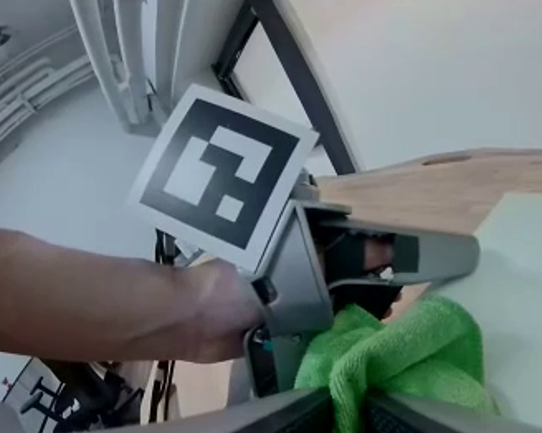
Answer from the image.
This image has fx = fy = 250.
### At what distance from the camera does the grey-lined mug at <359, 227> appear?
I don't see the grey-lined mug anywhere in the frame.

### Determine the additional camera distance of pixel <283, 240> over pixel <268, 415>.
around 0.032m

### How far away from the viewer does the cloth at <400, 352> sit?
around 0.081m

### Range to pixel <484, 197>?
around 0.267m

